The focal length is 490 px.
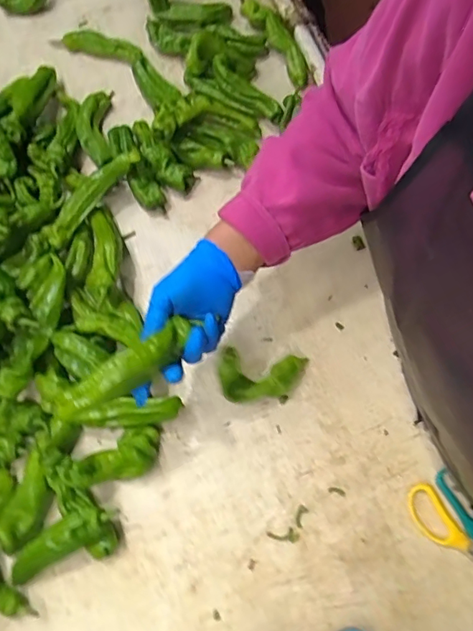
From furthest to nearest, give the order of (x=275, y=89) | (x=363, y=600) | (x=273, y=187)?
(x=275, y=89) → (x=363, y=600) → (x=273, y=187)

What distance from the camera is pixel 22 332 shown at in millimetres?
596

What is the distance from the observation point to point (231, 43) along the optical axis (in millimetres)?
761

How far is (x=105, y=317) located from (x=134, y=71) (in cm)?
41.4

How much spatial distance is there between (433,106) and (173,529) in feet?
1.688

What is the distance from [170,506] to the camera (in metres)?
0.595

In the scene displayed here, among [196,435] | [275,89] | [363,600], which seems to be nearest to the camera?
[363,600]

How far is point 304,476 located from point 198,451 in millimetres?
131

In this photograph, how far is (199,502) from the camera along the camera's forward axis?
58.9 cm

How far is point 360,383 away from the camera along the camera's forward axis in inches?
24.46

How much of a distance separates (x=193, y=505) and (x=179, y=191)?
0.427m

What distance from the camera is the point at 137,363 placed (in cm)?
45.6

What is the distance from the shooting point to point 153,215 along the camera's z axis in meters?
0.711

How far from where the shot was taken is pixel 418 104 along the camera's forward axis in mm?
346

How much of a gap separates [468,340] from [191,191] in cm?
51.1

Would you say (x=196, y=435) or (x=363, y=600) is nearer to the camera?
(x=363, y=600)

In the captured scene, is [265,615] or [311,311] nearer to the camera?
[265,615]

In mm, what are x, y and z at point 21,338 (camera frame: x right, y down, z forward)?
(-261, 28, 600)

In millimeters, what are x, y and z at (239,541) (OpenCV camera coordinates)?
(3, 263, 575)

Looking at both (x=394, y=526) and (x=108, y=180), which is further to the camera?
(x=108, y=180)

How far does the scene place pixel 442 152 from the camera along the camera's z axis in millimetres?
300

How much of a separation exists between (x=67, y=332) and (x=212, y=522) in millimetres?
288

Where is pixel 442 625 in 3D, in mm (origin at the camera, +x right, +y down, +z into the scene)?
(223, 335, 533)
